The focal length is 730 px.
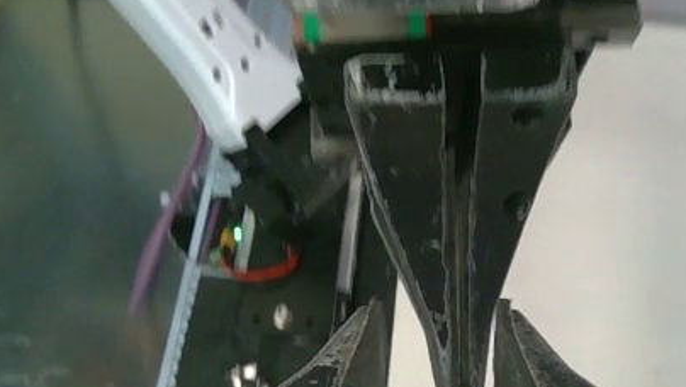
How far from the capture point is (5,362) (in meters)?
0.558

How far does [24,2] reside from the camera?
743 millimetres

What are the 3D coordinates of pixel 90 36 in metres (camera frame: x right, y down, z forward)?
(-0.227, -0.142, 0.716)

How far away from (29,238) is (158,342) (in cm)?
14.1

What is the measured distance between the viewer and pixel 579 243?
0.579 metres

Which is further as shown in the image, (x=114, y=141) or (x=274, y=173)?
(x=114, y=141)

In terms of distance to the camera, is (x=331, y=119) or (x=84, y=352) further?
(x=84, y=352)

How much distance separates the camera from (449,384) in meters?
0.214

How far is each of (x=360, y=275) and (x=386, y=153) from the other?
0.414m

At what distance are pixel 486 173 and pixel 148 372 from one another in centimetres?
42.8

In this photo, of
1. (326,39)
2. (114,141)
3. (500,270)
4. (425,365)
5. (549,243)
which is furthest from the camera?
(114,141)

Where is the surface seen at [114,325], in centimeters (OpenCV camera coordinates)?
(-16.7, 9.9, 56.6)

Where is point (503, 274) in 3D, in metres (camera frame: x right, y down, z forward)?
(0.045, 0.022, 0.198)

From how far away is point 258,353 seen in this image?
1.788ft

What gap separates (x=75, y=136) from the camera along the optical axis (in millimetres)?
659

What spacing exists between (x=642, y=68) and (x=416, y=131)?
576 millimetres

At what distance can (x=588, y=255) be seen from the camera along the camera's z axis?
1.878 feet

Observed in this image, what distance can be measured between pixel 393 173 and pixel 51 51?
60.9 cm

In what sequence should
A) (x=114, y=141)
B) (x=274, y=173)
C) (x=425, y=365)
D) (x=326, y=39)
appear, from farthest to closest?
(x=114, y=141)
(x=425, y=365)
(x=274, y=173)
(x=326, y=39)

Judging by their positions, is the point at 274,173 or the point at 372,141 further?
the point at 274,173

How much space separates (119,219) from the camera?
0.614 meters

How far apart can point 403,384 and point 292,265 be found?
126 mm

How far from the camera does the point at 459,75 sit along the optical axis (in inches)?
6.66
